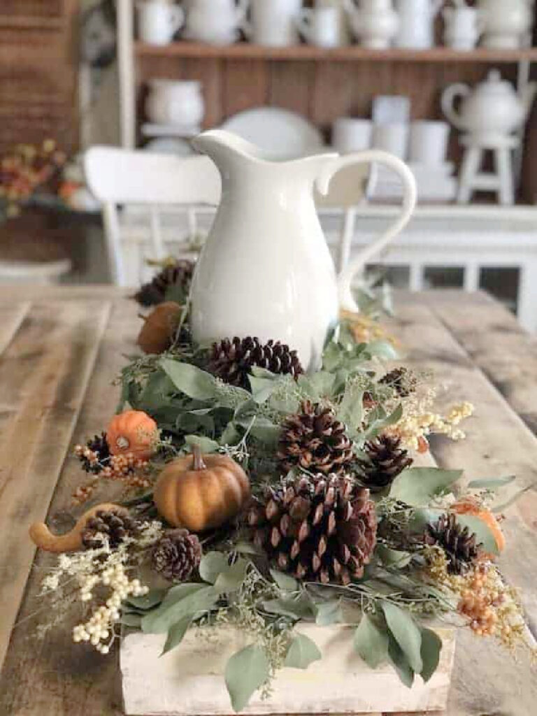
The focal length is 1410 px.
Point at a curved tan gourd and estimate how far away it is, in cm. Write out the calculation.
Pixel: (70, 536)
Opposite edges: (36, 545), (124, 507)
Size in the image = sqrt((124 - 36)^2 + (545 - 507)^2) = 96 px
Real size ≈ 8.3 cm
Depth = focal length * real size / size in the image = 1410 * 8.3 / 96 = 121.9 cm
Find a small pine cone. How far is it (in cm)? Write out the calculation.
Pixel: (317, 528)
Opposite edges: (249, 513), (375, 540)
Size in the image = sqrt((375 - 249)^2 + (540 - 513)^2) = 129 px
Real size ≈ 10.2 cm
Depth = focal length * real size / size in the image = 1410 * 10.2 / 129 = 111.5 cm
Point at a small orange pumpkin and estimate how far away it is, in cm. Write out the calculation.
Pixel: (201, 491)
Opposite edges: (154, 500), (249, 481)
Size in the image = sqrt((249 - 154)^2 + (500 - 481)^2) = 97 px
Real size ≈ 8.3 cm
Depth = focal length * real size / size in the image = 1410 * 8.3 / 97 = 120.6 cm
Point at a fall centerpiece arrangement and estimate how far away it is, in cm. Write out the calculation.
Pixel: (277, 505)
Opposite edges: (77, 451), (514, 591)
Size in the image = sqrt((514 - 77)^2 + (591 - 451)^2) = 459 px
Real size ≈ 39.0 cm
Depth = focal length * real size / size in the image = 1410 * 39.0 / 459 = 119.8 cm
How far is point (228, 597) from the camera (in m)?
1.117
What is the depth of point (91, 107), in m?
3.644
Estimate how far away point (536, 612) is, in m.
1.211
